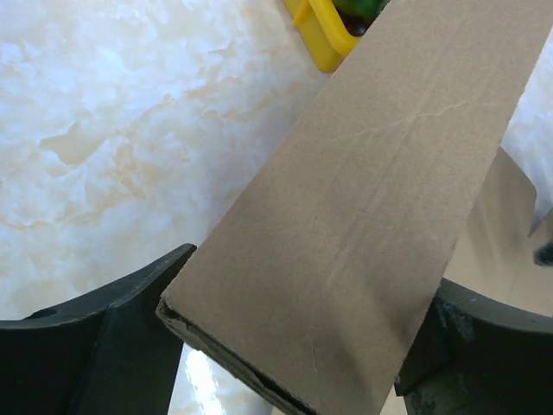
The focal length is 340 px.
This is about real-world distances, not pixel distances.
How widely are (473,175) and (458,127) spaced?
16 mm

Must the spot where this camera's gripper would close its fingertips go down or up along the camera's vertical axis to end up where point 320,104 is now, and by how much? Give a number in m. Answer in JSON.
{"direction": "up", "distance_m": 0.050}

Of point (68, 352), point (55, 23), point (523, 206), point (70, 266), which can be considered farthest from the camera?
point (523, 206)

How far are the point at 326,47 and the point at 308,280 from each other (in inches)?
10.58

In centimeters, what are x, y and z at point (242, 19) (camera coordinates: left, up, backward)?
(3.5, 17.3, -30.8)

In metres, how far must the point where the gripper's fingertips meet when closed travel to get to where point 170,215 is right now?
0.140

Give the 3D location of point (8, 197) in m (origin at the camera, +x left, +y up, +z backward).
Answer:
(0.186, 0.007, -0.228)

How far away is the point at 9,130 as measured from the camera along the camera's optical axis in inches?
9.24

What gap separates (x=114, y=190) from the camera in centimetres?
25.0

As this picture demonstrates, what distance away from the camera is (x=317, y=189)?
0.092 metres

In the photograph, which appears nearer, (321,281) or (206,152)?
(321,281)

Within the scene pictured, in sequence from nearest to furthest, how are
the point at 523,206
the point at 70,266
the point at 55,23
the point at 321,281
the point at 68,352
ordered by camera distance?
the point at 68,352 < the point at 321,281 < the point at 70,266 < the point at 55,23 < the point at 523,206

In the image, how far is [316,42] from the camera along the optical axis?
30.5 centimetres

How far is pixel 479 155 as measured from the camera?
100mm

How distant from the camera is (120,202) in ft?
0.819

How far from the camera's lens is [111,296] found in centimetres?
8.8

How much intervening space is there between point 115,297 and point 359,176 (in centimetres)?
7.2

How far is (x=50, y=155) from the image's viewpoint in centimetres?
24.0

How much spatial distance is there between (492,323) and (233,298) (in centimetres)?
5.4

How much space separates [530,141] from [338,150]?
422 mm

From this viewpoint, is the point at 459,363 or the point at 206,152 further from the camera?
the point at 206,152

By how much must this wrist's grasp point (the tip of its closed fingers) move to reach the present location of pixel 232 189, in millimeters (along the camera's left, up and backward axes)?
(41, 34, -128)

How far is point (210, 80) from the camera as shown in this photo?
0.945 ft

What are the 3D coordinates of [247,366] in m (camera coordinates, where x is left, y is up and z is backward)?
(0.008, -0.036, -0.077)

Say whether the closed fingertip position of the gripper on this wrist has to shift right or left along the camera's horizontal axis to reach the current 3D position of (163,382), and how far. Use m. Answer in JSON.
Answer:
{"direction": "left", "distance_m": 0.039}

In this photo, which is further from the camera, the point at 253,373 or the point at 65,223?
the point at 65,223

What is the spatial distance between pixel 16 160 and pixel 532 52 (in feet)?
0.973
